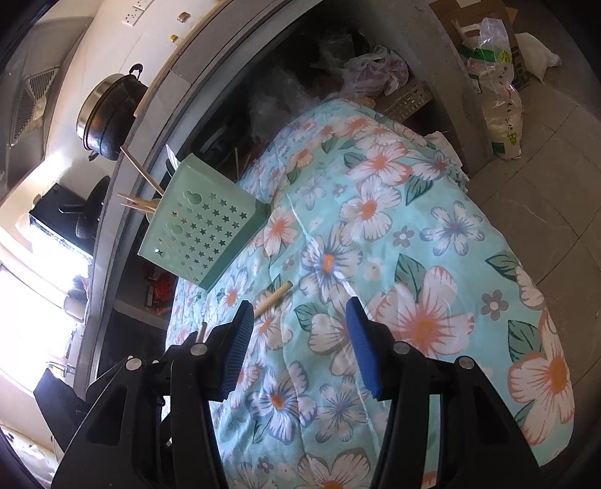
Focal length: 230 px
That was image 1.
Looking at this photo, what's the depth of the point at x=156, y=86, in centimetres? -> The z-distance from the camera to the point at x=156, y=86 is 28 centimetres.
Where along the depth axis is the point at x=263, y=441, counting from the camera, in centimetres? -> Looking through the camera, the point at x=263, y=441 is about 15 centimetres away.
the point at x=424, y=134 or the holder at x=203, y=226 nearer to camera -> In the comparison between the point at x=424, y=134 and the holder at x=203, y=226, the closer to the camera is the holder at x=203, y=226.
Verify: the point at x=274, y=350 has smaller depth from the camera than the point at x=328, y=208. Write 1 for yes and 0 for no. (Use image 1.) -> 1
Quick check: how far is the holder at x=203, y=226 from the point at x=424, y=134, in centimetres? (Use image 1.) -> Measured point to point, the holder at x=203, y=226 and the point at x=424, y=134 are 59 centimetres apart.
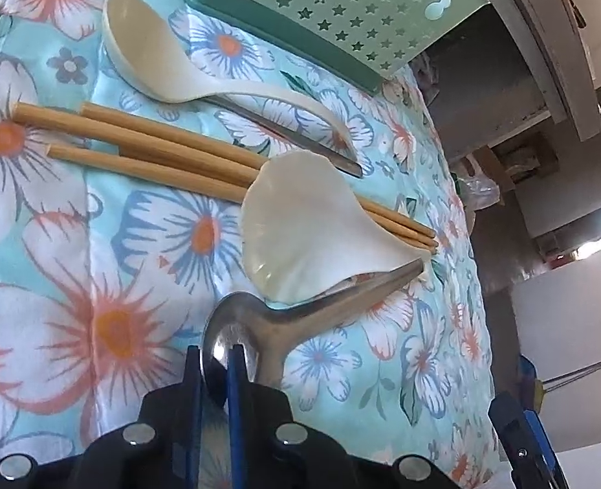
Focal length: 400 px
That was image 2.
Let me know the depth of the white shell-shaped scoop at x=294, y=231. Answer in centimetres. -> The z-distance from the camera to the white shell-shaped scoop at x=294, y=231 is 17 centimetres.
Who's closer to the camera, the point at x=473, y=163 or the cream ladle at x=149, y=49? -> Between the point at x=473, y=163 and the cream ladle at x=149, y=49, the one closer to the camera is the cream ladle at x=149, y=49.
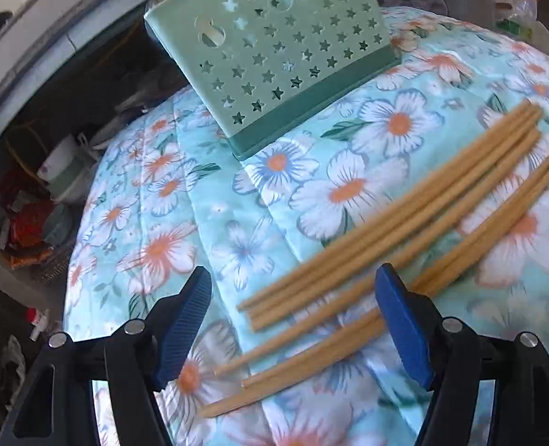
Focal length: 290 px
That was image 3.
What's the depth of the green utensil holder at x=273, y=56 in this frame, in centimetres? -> The image puts the green utensil holder at x=273, y=56 at a depth of 20 centimetres.
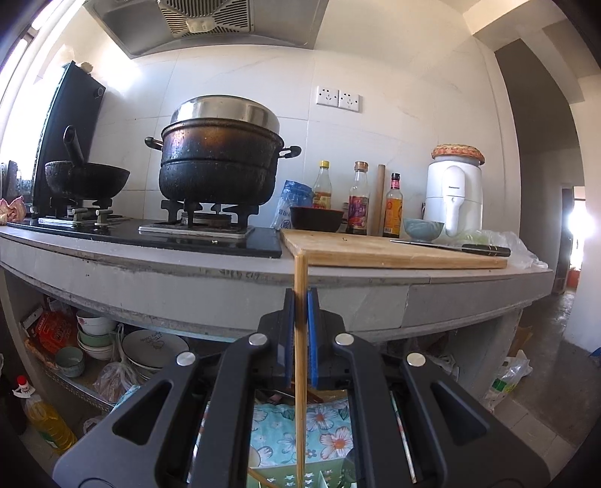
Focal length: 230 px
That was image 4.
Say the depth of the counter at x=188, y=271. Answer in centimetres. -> The camera sees the counter at x=188, y=271 at a depth of 22 centimetres.
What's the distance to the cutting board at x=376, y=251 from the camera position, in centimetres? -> The distance between the lens and the cutting board at x=376, y=251 is 30 centimetres.
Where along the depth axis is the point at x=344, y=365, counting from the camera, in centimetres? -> In this image, the depth of the point at x=344, y=365 is roughly 7 centimetres.
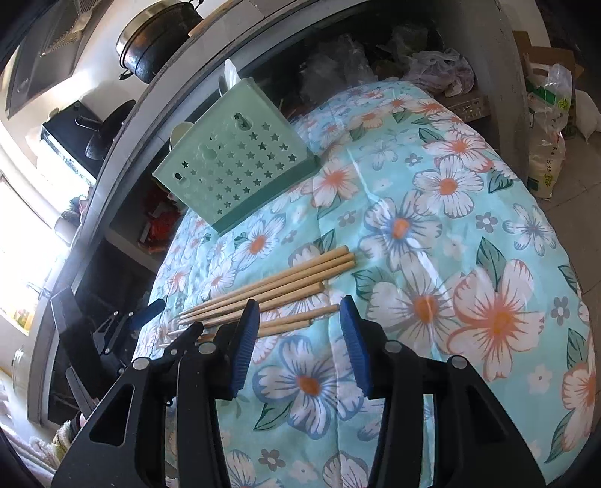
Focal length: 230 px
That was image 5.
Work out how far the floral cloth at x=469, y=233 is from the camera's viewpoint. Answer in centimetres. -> Seen from the camera, the floral cloth at x=469, y=233 lies at a depth of 13 centimetres.
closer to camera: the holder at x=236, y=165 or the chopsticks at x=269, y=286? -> Depth-wise, of the holder at x=236, y=165 and the chopsticks at x=269, y=286, the nearer is the chopsticks.
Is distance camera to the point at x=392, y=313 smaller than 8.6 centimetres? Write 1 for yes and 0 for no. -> 0
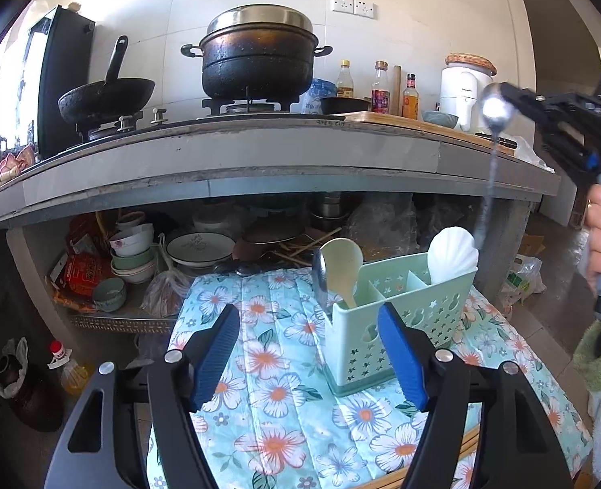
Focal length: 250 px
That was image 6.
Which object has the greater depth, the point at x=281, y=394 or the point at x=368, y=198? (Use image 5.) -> Of the point at x=281, y=394 and the point at x=368, y=198, the camera is farther from the point at x=368, y=198.
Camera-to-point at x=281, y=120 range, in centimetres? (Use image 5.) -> The point at x=281, y=120 sits 24 centimetres from the camera.
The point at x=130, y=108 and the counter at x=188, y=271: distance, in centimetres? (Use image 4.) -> The real-world distance between the point at x=130, y=108 and the counter at x=188, y=271 is approximately 97 centimetres.
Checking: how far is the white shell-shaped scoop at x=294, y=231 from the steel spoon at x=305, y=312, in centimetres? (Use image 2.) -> The steel spoon at x=305, y=312 lies at a distance from the white shell-shaped scoop at x=294, y=231 of about 3 centimetres.
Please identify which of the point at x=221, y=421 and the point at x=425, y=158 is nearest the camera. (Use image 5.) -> Comparing the point at x=221, y=421 with the point at x=425, y=158, the nearer to the camera is the point at x=221, y=421.
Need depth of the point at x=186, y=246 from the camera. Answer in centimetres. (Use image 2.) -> The point at x=186, y=246 has a depth from the camera of 14 centimetres.
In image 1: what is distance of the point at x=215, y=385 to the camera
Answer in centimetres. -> The distance between the lens and the point at x=215, y=385 is 6 centimetres.
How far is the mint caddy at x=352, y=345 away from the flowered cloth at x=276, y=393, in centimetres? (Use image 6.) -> The vector from the mint caddy at x=352, y=345 to the flowered cloth at x=276, y=393 has a length of 12 centimetres.
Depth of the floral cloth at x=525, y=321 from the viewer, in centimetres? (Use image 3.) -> The depth of the floral cloth at x=525, y=321 is 8 centimetres.
